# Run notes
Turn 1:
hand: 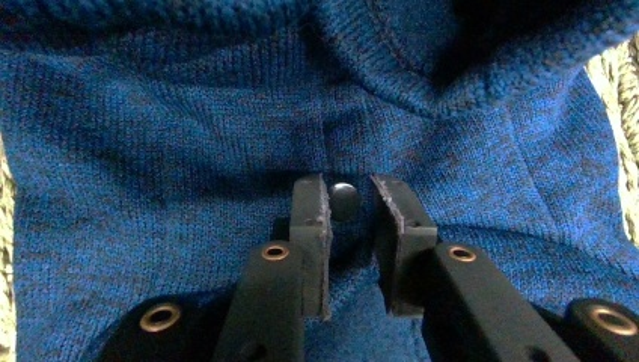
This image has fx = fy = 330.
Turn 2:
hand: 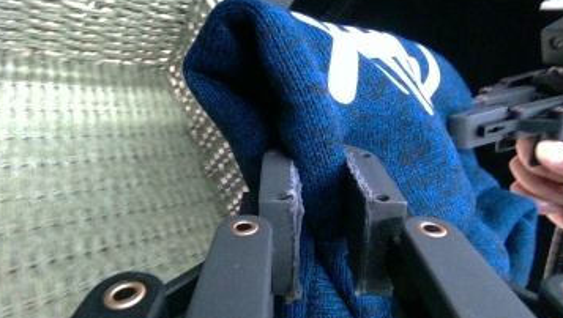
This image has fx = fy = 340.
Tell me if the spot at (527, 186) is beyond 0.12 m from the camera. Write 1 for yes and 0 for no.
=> 1
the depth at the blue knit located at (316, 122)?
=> 0.095 m
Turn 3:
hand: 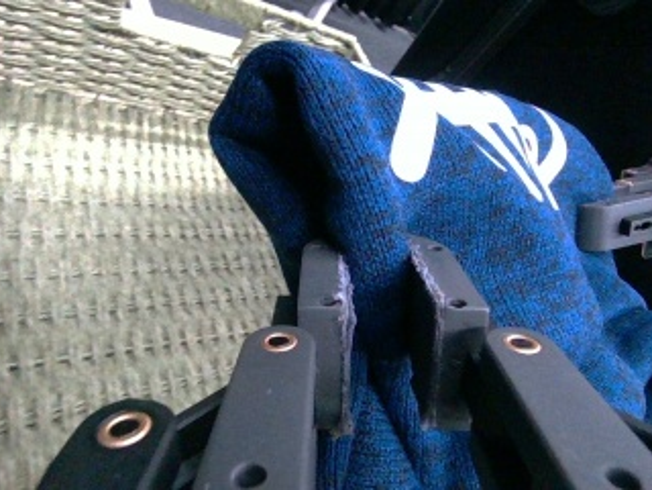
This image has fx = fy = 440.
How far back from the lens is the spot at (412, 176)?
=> 0.127 m
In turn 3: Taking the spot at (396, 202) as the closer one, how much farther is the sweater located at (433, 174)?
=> 0.039 m
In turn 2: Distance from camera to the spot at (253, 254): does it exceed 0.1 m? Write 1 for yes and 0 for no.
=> 0
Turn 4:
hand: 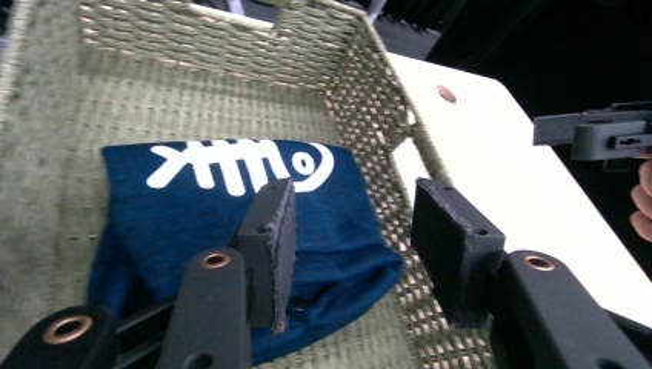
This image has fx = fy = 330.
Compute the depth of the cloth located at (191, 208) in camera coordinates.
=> 0.214 m
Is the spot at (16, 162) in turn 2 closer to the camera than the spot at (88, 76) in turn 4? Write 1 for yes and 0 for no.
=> 1
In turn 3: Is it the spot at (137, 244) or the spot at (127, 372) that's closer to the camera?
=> the spot at (127, 372)
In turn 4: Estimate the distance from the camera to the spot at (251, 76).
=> 0.377 m
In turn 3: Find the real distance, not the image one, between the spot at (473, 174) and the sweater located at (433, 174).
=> 0.018 m
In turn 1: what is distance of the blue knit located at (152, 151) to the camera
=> 0.095 m
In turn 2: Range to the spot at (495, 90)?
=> 0.259 m
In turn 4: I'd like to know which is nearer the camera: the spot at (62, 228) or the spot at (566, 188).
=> the spot at (62, 228)
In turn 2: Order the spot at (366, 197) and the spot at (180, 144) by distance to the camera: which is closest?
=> the spot at (366, 197)
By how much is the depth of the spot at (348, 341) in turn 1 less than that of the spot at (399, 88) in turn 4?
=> 0.196 m
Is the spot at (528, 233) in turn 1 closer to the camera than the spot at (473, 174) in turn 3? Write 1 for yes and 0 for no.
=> 1
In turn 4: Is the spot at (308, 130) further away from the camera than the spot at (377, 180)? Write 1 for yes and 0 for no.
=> 1
